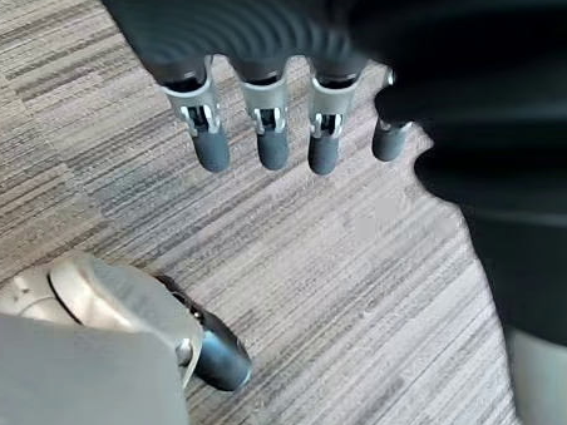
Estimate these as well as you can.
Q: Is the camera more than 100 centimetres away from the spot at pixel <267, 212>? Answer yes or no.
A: no
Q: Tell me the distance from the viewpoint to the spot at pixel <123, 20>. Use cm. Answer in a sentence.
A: The spot at pixel <123, 20> has a depth from the camera of 7.9 centimetres.
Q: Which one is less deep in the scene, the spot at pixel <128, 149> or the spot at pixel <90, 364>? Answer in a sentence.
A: In the comparison between the spot at pixel <128, 149> and the spot at pixel <90, 364>, the closer to the camera is the spot at pixel <90, 364>.
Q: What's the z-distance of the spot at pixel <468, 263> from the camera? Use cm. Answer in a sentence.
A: From where the picture was taken, the spot at pixel <468, 263> is about 62.7 centimetres away.
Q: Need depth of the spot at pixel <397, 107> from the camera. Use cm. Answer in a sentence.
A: The spot at pixel <397, 107> appears at a camera distance of 6.9 centimetres.
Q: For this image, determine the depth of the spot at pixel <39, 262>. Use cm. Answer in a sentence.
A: The depth at the spot at pixel <39, 262> is 47.1 centimetres.
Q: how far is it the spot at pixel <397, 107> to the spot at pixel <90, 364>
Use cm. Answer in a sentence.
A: The spot at pixel <397, 107> and the spot at pixel <90, 364> are 18.0 centimetres apart.
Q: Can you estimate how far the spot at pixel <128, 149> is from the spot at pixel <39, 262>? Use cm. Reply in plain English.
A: Straight-line distance, the spot at pixel <39, 262> to the spot at pixel <128, 149>: 17.6 centimetres.
